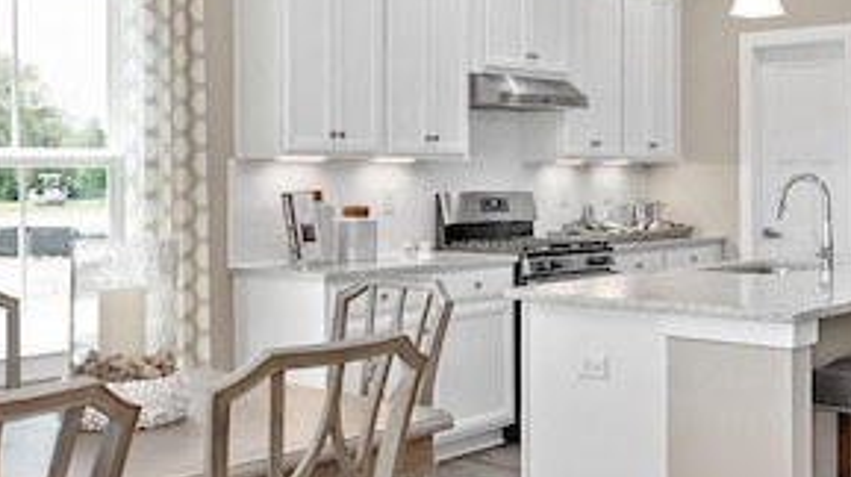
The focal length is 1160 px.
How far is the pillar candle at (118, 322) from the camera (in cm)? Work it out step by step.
Endpoints: (121, 286), (121, 357)
Actual span: about 14.9 cm
Span in the image = 357 - 286 = 71 px
Depth = focal length * actual span / span in the image = 1160 * 14.9 / 71 = 243.4 cm
